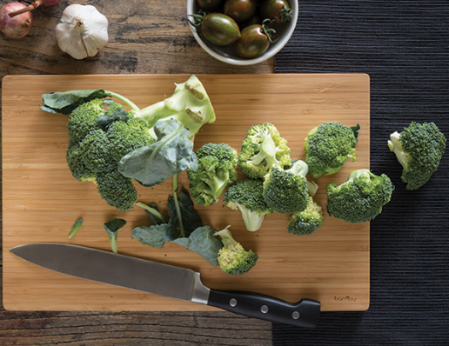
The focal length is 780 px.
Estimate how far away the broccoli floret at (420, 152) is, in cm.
81.4
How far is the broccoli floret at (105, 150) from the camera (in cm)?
77.4
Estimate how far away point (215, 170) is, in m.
0.794
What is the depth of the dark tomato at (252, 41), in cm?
78.3
